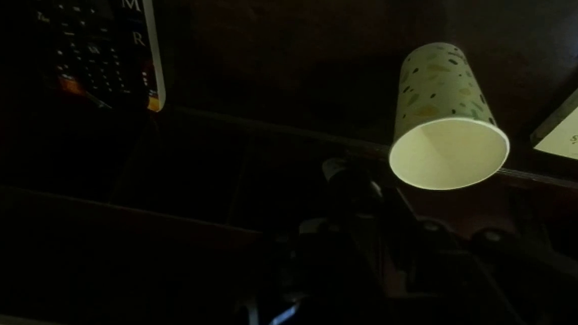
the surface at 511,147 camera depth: 41.4 cm
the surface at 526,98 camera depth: 36.2 cm
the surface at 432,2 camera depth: 30.2 cm
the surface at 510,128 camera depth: 39.3 cm
